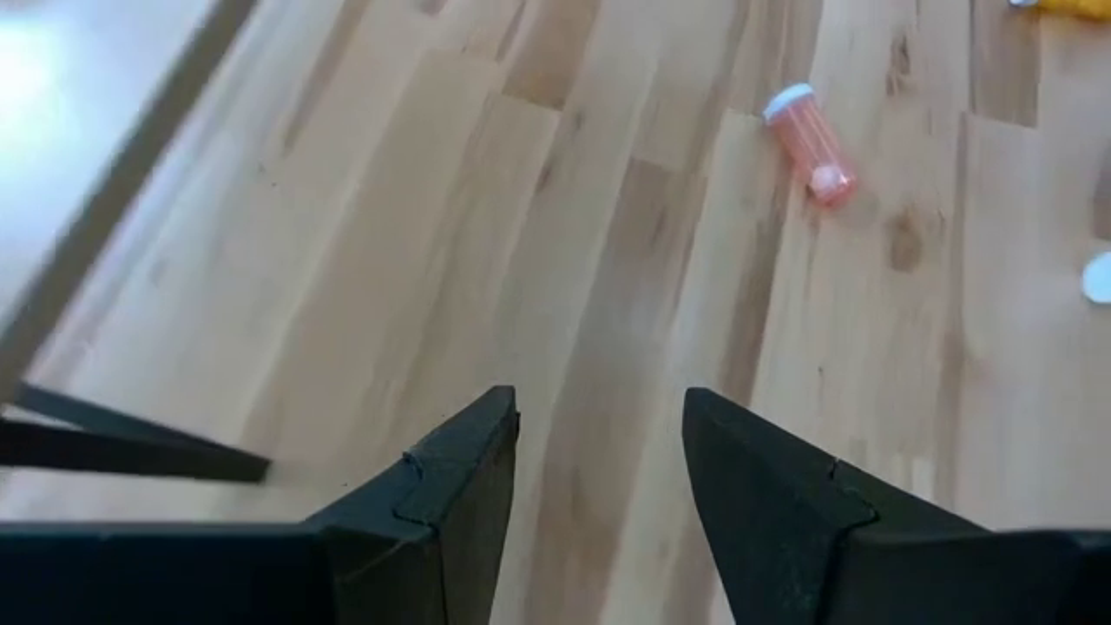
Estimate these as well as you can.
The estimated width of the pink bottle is 2.5 centimetres.
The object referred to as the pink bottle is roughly 6.8 centimetres long.
